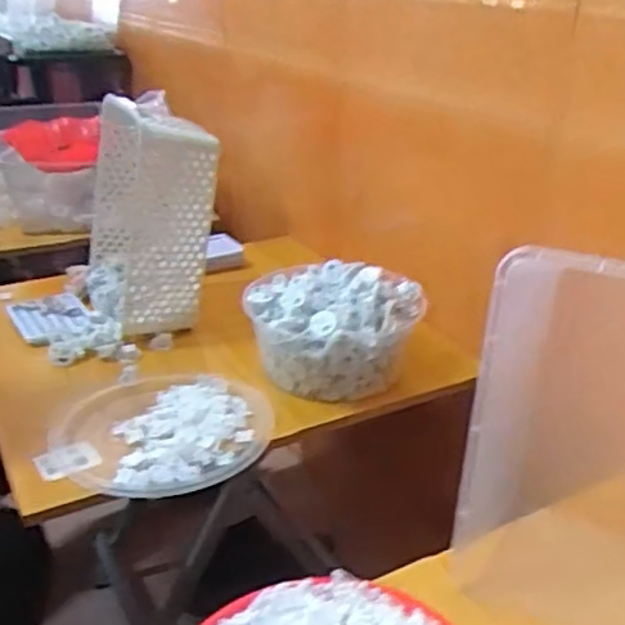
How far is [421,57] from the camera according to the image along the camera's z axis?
1140 millimetres

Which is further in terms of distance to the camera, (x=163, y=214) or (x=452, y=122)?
(x=452, y=122)

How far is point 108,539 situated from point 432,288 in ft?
2.59

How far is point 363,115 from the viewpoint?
1393 mm

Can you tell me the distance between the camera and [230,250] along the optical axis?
129.9 centimetres

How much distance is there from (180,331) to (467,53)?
539 millimetres

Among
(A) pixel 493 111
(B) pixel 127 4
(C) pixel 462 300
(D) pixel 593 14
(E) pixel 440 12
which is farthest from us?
(B) pixel 127 4

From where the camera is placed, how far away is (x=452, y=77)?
3.688 feet

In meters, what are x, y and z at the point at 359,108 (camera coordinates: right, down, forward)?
(0.084, -0.365, 1.389)

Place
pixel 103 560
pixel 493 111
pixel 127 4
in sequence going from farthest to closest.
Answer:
pixel 127 4 > pixel 103 560 > pixel 493 111

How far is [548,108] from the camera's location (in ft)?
3.35

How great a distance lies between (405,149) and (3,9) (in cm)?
116.6

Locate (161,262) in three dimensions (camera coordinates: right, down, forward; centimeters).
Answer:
(-19.4, -6.4, 100.4)

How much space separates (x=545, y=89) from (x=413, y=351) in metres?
0.38

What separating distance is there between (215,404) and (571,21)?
57.6cm

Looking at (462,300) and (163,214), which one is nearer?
(163,214)

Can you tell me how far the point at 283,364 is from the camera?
35.69 inches

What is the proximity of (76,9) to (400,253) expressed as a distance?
3.537 feet

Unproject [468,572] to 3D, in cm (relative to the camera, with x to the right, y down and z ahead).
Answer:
(13.5, 22.6, 66.3)

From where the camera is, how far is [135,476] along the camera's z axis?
776mm

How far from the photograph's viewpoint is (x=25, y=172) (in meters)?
1.47

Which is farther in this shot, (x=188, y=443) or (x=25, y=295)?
(x=25, y=295)

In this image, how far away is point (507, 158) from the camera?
1.19 m
